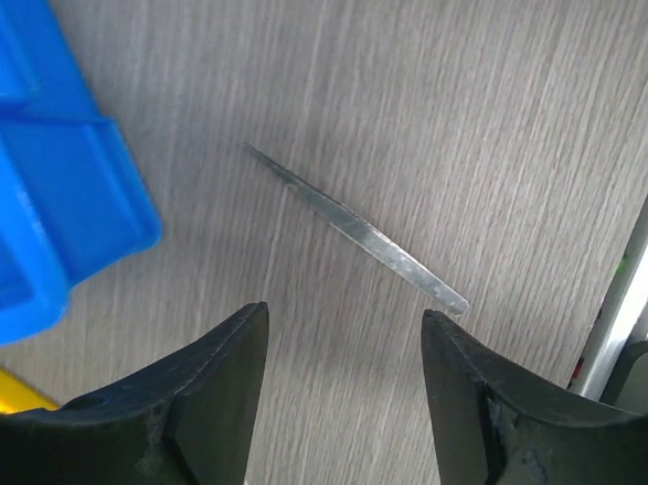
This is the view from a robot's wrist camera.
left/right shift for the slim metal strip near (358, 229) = 6 mm to the right
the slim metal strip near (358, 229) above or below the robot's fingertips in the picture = above
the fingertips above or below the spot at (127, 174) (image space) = below
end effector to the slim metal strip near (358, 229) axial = 65 mm
